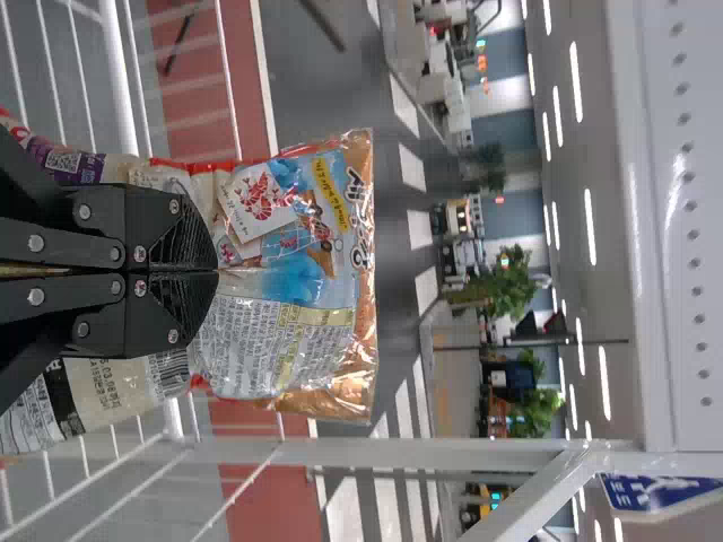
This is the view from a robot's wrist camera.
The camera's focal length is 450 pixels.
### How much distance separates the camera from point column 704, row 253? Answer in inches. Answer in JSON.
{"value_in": 9.5}

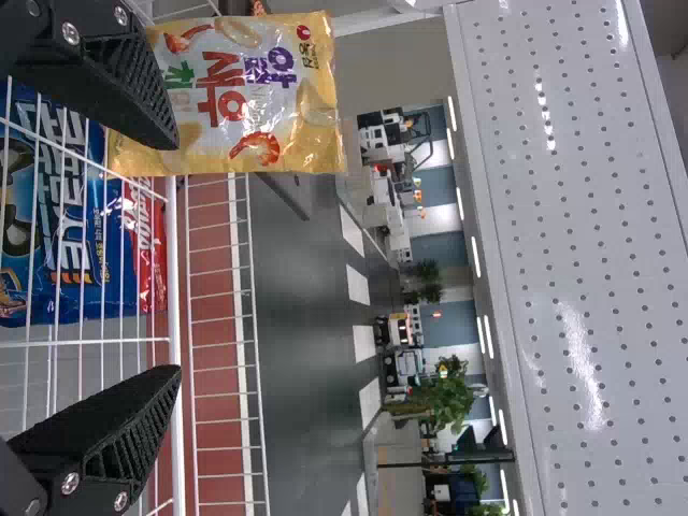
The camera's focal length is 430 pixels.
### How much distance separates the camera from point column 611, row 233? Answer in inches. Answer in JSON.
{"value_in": 15.6}

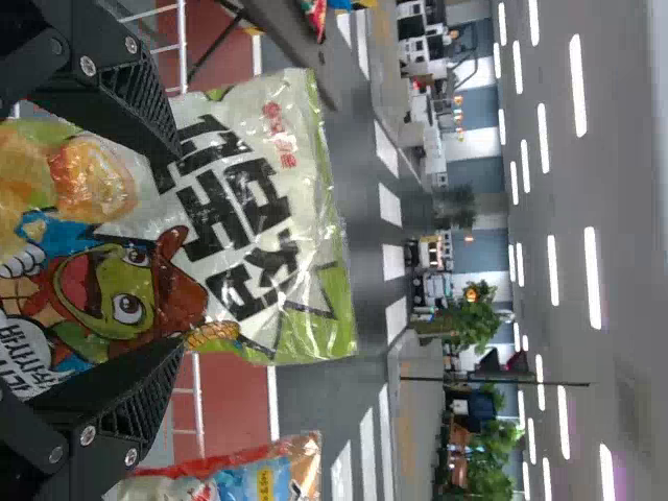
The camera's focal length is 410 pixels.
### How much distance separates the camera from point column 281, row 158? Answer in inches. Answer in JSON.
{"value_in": 8.5}

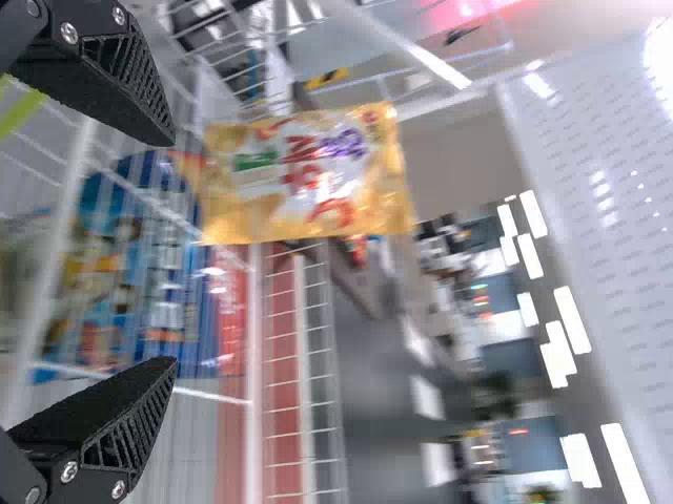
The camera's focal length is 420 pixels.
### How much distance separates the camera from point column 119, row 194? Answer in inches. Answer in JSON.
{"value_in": 18.6}

